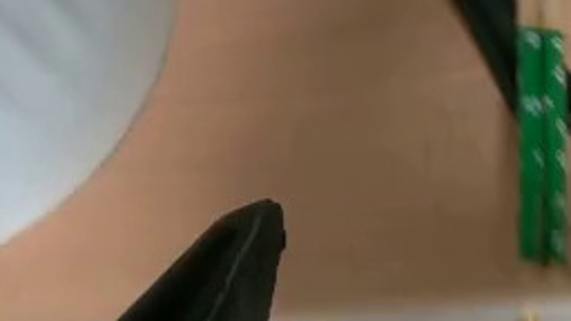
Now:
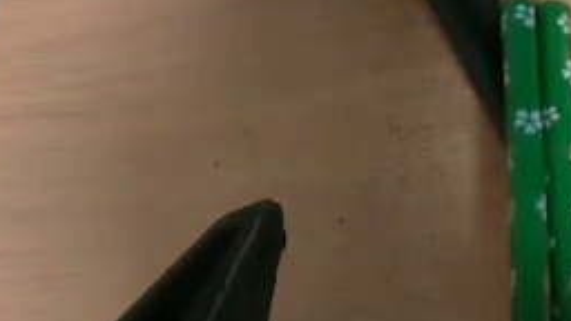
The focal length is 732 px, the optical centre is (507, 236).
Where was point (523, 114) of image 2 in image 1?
[527, 100]
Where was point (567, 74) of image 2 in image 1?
[558, 75]
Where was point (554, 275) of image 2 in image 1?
[545, 197]
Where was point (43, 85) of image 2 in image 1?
[204, 81]
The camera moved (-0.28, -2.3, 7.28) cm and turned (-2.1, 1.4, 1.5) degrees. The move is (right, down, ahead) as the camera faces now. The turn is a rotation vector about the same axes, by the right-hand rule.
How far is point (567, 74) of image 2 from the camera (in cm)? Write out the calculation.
Match in image 1: (558, 75)
Lens distortion: small
With the camera's turn undone = (558, 75) rotated by (2.1, -1.4, -1.5) degrees = (536, 46)
Parallax in x = 536 − 567 = -31 px
Pixels from centre = 536 − 507 = 29 px
Depth = (focal length × move right − pixels from centre × move ahead) ÷ parallax = (732 × (-0.28) − 29 × 7.28) ÷ (-31) = (-204.96 − 211.12) ÷ (-31) = -416.08 ÷ (-31) = 13.4 cm
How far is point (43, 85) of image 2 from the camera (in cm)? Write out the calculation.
Match in image 1: (204, 81)
Lens distortion: small
With the camera's turn undone = (204, 81) rotated by (2.1, -1.4, -1.5) degrees = (176, 59)
Parallax in x = 176 − 43 = 133 px
Pixels from centre = 176 − 507 = -331 px
Depth = (focal length × move right − pixels from centre × move ahead) ÷ parallax = (732 × (-0.28) − (-331) × 7.28) ÷ 133 = (-204.96 − (-2409.68)) ÷ 133 = 2204.72 ÷ 133 = 16.6 cm
